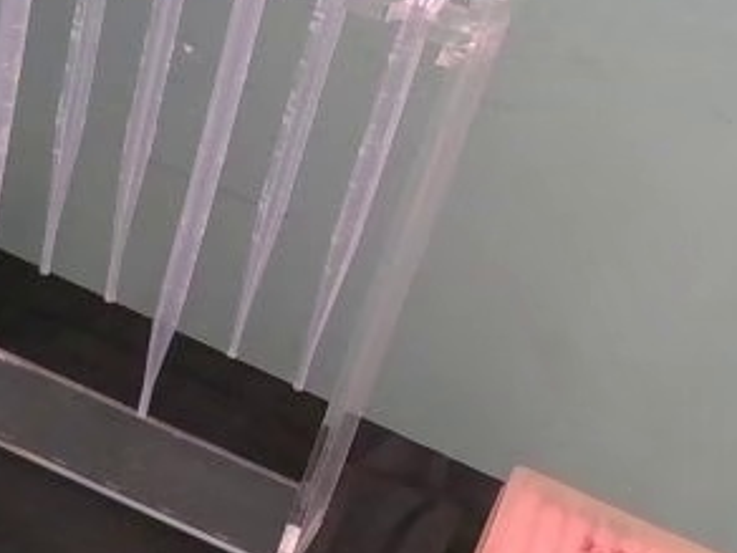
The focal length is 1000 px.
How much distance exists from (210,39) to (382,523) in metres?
0.45

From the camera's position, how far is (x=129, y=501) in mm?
322

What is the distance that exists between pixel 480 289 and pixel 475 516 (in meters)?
0.34

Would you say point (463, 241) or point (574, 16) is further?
point (463, 241)

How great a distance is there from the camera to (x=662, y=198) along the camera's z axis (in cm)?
64.4

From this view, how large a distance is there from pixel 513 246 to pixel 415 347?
0.11m

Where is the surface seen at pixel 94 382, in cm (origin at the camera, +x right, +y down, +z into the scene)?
(-10.6, 4.2, 38.2)

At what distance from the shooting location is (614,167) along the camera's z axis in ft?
2.12

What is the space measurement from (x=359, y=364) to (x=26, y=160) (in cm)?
56.0

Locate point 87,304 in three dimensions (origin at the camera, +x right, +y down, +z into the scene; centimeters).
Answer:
(-12.4, 1.3, 43.5)

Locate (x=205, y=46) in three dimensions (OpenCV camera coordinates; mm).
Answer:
(-114, -159, 709)

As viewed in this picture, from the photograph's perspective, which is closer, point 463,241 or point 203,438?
point 203,438

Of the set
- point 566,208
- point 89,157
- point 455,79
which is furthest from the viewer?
point 89,157

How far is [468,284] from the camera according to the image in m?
0.70

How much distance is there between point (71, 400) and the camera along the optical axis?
358 mm

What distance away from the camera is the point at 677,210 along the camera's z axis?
0.65 metres

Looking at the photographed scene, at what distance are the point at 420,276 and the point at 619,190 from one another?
14.9 cm

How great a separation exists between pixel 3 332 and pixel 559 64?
1.272ft

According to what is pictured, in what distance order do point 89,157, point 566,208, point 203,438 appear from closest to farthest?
point 203,438 < point 566,208 < point 89,157

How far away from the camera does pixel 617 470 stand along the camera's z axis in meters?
0.73

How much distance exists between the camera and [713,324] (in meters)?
0.67

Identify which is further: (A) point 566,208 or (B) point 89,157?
(B) point 89,157

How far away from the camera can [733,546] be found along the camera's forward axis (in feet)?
2.39
